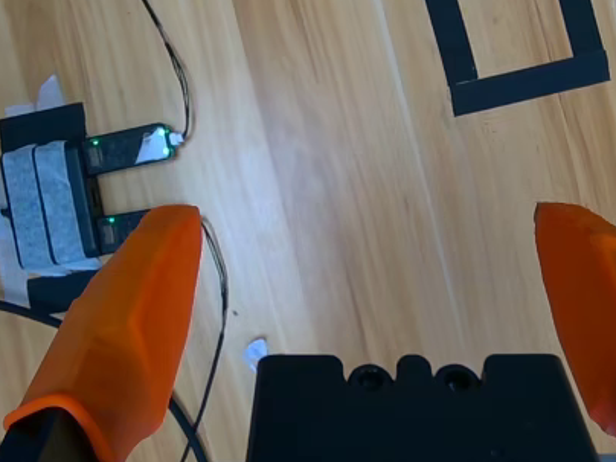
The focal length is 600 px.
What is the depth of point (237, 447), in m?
0.381
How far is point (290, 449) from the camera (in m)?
0.071
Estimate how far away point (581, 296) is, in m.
0.123
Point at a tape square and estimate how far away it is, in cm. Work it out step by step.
Pixel: (528, 83)
Endpoints: (436, 39), (592, 2)
Size in the image = sqrt((592 - 436)**2 + (39 - 2)**2) = 160 px
Physical size ~ 10.2 cm
Depth = focal length * physical size / size in the image = 600 * 10.2 / 160 = 38.2 cm
